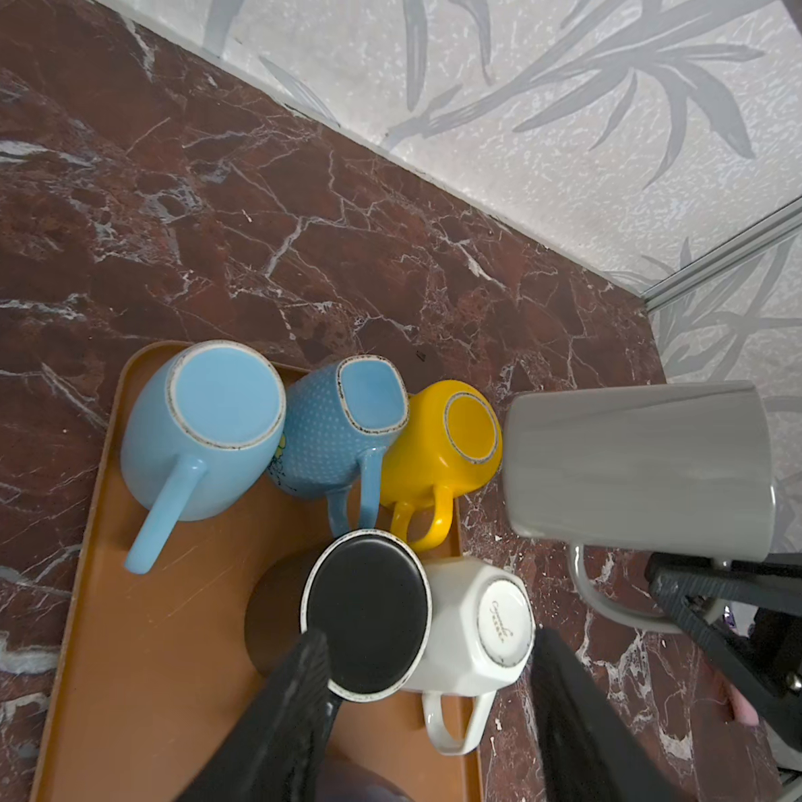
Query: Stitching this image onto the left end of a panorama, would the light-blue mug at [205, 424] sit nearer the stitch line than the far edge?
Result: no
Query: To drag the orange tray at [156, 679] toward the middle of the image, which side of it do you hold, right or left?
Result: right
Query: If an object at the centre and the orange tray at [156, 679] were listed from left to right, would the orange tray at [156, 679] be listed before or after the centre object?
Result: before
Query: If detections are sorted by top-left-origin y in ascending order, which comes first, the light-blue mug at [205, 424] or the white mug at [484, 623]?
Result: the light-blue mug
Query: If the white mug at [484, 623] shifted slightly right in the frame, would the horizontal distance between the white mug at [484, 623] and the light-blue mug at [205, 424] shrink?
Result: no
Query: Which has less clearance from the photo's top edge, the white mug at [484, 623] or the light-blue mug at [205, 424]?
Result: the light-blue mug
